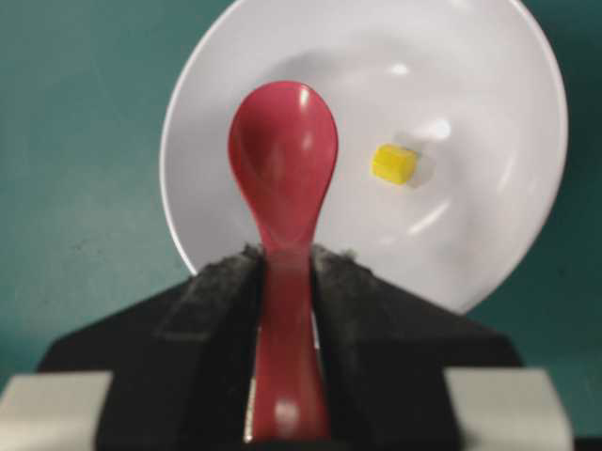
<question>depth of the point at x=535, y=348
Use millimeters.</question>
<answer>Looking through the camera, the point at x=535, y=348 is about 249 millimeters away.</answer>
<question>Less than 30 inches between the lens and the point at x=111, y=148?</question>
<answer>Yep</answer>
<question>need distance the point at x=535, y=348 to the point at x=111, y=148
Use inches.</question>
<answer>From the point at x=535, y=348 to the point at x=111, y=148 it is 9.1 inches.</answer>
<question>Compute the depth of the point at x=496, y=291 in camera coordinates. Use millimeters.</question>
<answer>Relative to the camera, the point at x=496, y=291 sits at a depth of 257 millimeters.</answer>
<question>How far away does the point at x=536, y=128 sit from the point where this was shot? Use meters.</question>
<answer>From the viewpoint of this photo, the point at x=536, y=128 is 0.209 meters away.</answer>
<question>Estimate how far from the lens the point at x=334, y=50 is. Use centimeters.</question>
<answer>The distance from the camera to the point at x=334, y=50 is 26.9 centimeters.</answer>
